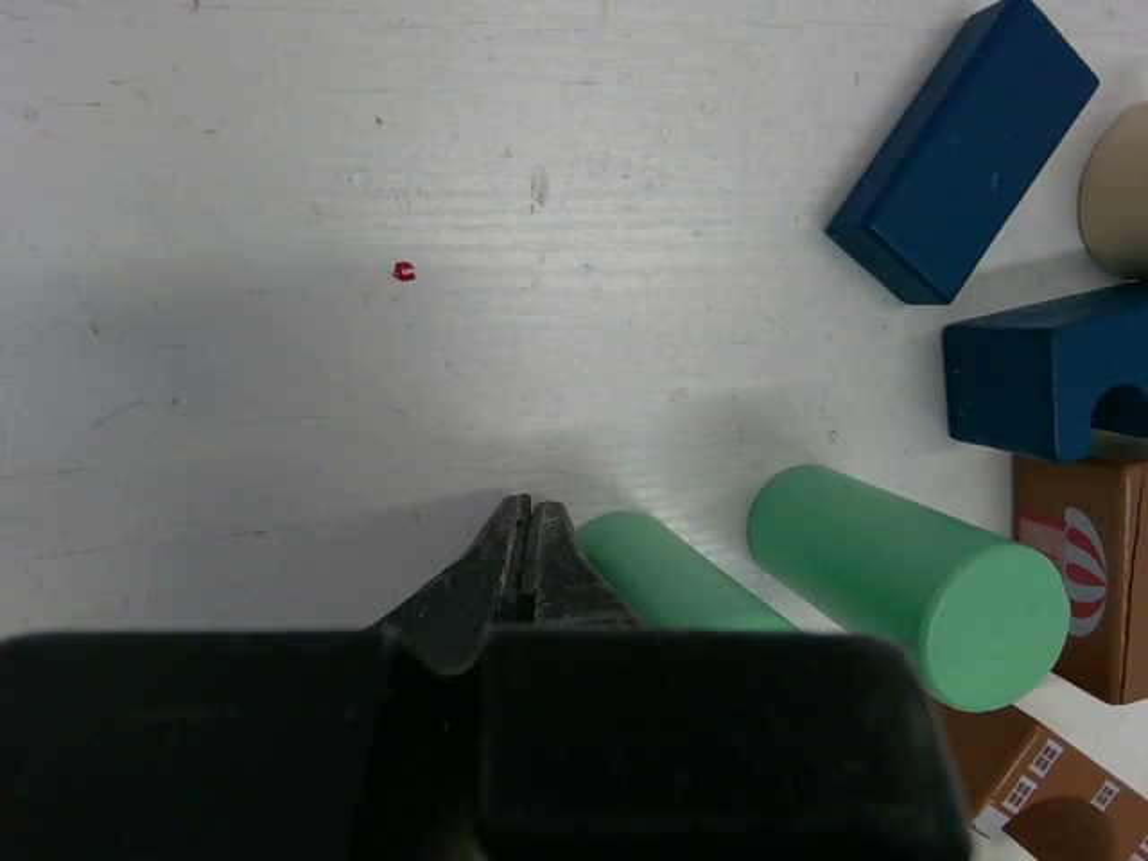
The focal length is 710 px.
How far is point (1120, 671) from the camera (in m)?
0.16
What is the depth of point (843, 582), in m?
0.13
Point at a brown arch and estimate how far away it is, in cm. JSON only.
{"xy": [1059, 829], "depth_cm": 18.5}
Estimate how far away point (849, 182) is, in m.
0.16
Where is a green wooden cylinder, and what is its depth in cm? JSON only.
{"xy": [894, 569], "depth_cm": 12.0}
